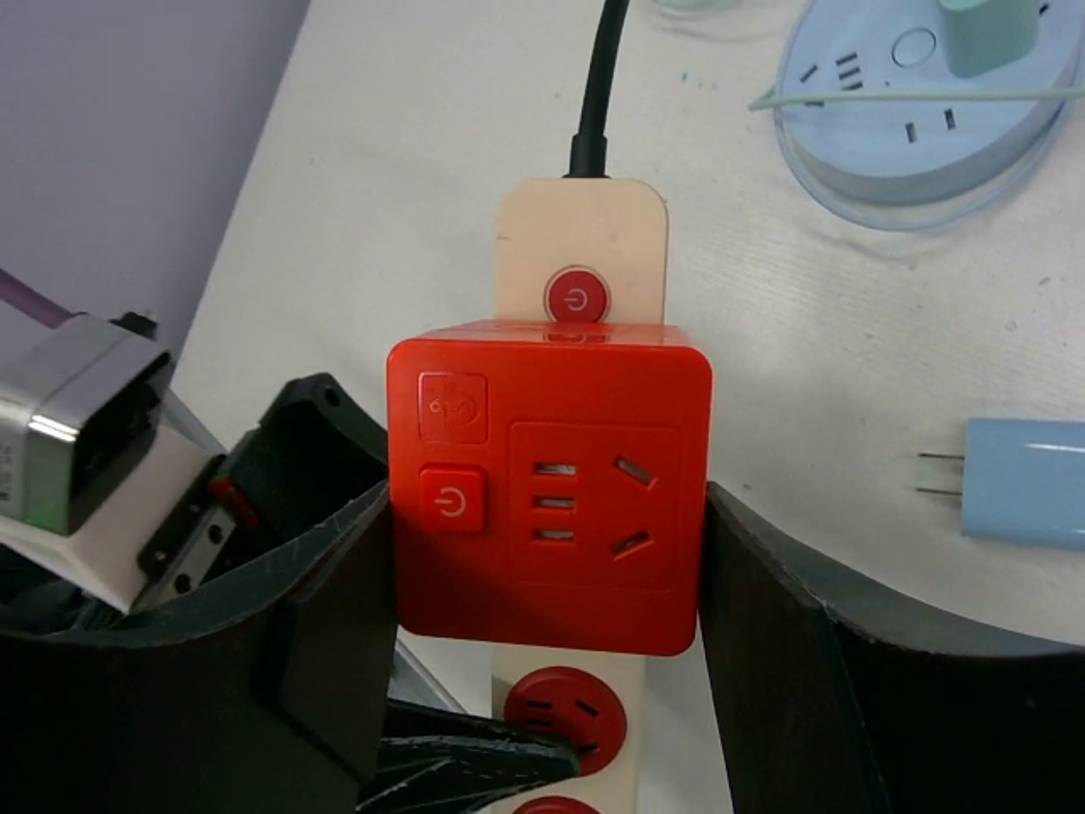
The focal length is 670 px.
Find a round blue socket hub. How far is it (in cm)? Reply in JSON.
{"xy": [890, 153], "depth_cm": 24.7}
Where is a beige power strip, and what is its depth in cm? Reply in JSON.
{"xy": [604, 228], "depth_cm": 16.5}
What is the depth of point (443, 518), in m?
0.12
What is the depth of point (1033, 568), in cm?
23.3
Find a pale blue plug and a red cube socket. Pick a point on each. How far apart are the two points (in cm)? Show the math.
Pale blue plug: pixel (1023, 465), depth ≈ 21.5 cm
Red cube socket: pixel (548, 445), depth ≈ 11.9 cm
Offset in the image plane ≈ 15.4 cm
Depth offset = 21.5 − 11.9 = 9.6 cm
Straight-line distance = √(offset in the image plane² + depth offset²) = √(15.4² + 9.6²) = 18.1 cm
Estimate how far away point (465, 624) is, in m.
0.13
